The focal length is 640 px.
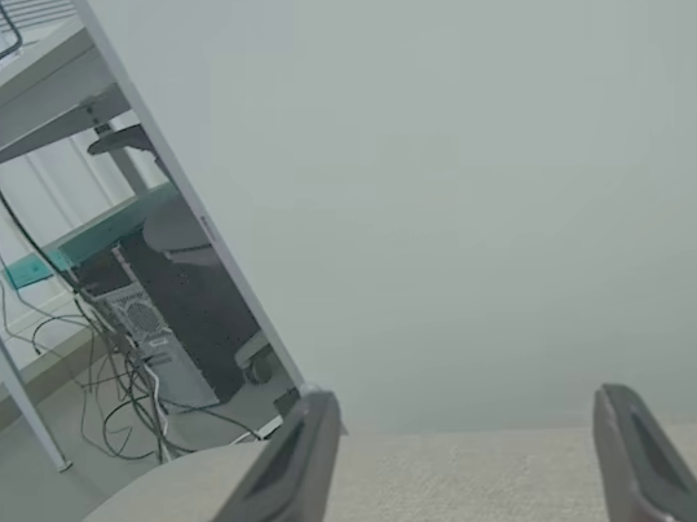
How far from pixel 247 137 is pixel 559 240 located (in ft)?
1.074

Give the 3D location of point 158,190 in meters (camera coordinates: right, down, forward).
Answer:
(-0.330, -0.123, 1.211)

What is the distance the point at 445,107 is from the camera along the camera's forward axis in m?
0.545

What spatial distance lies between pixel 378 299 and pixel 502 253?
16.3cm

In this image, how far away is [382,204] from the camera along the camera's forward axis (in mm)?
629

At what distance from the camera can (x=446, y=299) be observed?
65.0cm

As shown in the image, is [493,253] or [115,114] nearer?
[493,253]

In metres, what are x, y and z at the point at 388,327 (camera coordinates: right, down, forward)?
(0.046, 0.075, 0.711)

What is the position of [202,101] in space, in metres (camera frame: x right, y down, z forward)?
(-0.142, -0.159, 0.677)

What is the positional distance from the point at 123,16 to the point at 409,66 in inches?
12.04

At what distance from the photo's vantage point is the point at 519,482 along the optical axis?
1.148ft

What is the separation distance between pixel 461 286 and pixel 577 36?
26.4 cm

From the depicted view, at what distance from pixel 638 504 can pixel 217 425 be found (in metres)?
1.584

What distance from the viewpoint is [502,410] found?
2.267ft

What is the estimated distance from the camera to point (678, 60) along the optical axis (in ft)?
1.425

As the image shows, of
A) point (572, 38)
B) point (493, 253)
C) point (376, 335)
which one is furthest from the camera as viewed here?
point (376, 335)

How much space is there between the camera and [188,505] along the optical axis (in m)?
0.505

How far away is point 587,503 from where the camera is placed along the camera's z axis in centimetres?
30.6

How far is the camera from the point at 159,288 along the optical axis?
1236 mm

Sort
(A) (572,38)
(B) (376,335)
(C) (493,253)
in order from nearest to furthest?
1. (A) (572,38)
2. (C) (493,253)
3. (B) (376,335)

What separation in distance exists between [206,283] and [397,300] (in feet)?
2.334

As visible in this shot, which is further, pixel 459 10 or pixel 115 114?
pixel 115 114

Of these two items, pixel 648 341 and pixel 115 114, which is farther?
pixel 115 114
